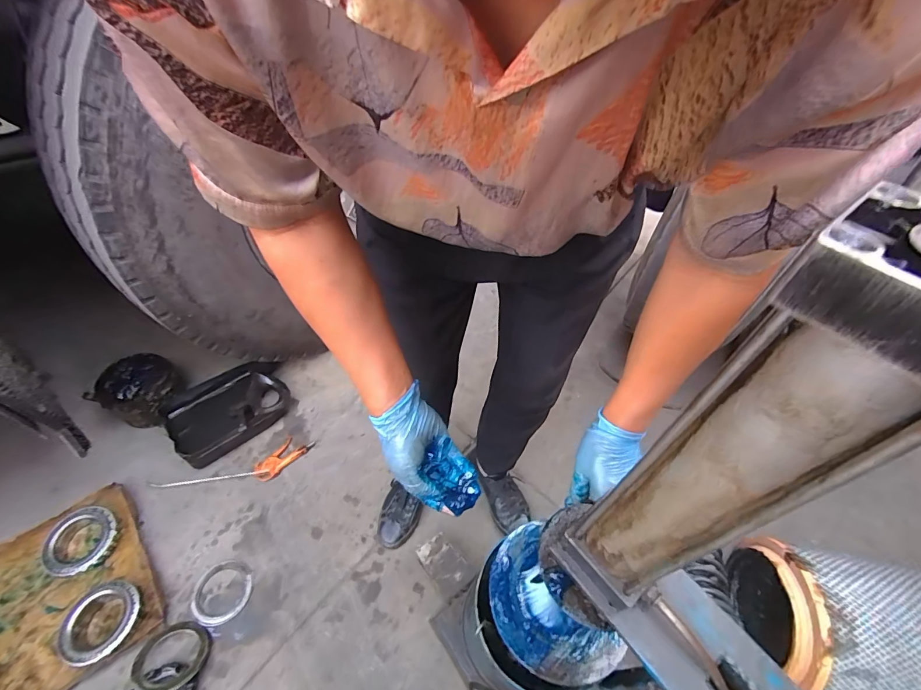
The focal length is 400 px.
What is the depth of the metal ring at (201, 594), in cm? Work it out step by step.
Endpoints: (221, 562), (221, 625)
True size ≈ 13.7 cm
Size in the image = 625 - 562 = 63 px
Distance = focal length * true size / size in the image = 400 * 13.7 / 63 = 87.0 cm
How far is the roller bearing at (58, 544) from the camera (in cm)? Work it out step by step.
Endpoints: (44, 541), (115, 541)
True size ≈ 16.5 cm
Size in the image = 115 - 44 = 71 px
Distance = focal length * true size / size in the image = 400 * 16.5 / 71 = 93.0 cm
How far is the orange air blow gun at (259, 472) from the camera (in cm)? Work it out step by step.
Endpoints: (175, 487), (314, 442)
True size ≈ 38.5 cm
Size in the image = sqrt((314 - 175)^2 + (487 - 442)^2) = 146 px
Distance = focal length * true size / size in the image = 400 * 38.5 / 146 = 105.5 cm
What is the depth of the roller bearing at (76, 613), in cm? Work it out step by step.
Endpoints: (133, 584), (64, 662)
True size ≈ 21.3 cm
Size in the image = sqrt((133 - 64)^2 + (662 - 584)^2) = 104 px
Distance = focal length * true size / size in the image = 400 * 21.3 / 104 = 81.9 cm
